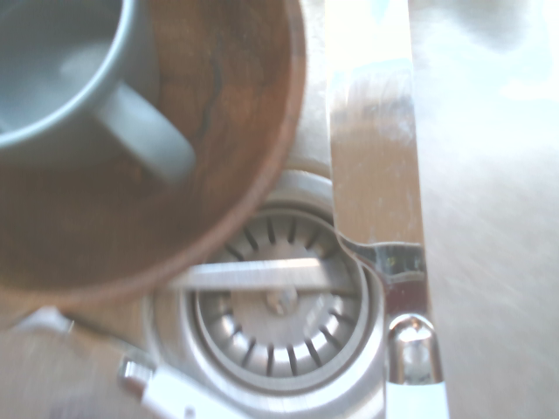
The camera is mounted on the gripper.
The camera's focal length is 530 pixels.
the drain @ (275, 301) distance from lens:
23.2 centimeters
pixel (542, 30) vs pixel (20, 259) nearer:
pixel (20, 259)
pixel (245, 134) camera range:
21.7 centimeters
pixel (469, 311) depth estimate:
23.0 centimeters
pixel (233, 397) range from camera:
22.3 centimeters
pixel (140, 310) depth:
22.5 centimeters
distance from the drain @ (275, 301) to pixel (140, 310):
5.8 centimeters
